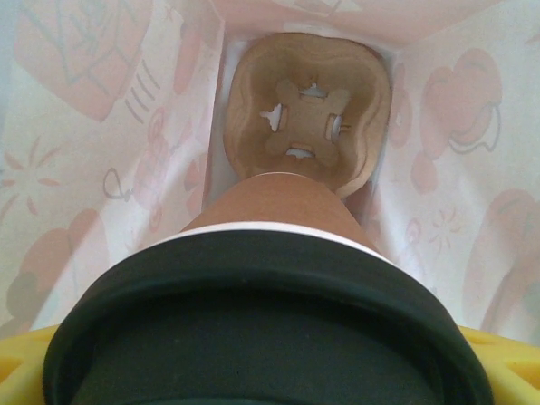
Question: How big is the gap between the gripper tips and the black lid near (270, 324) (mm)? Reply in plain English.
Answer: The gap from the gripper tips to the black lid near (270, 324) is around 41 millimetres.

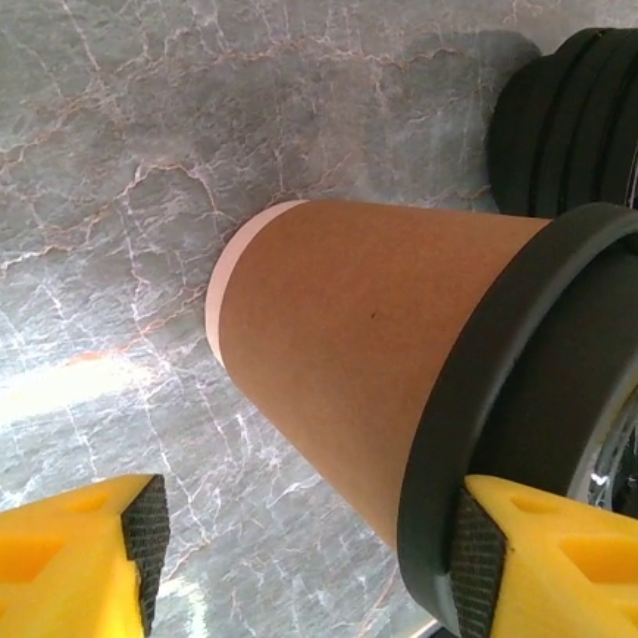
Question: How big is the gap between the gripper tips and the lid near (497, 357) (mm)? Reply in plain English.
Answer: The gap from the gripper tips to the lid near (497, 357) is around 38 millimetres.

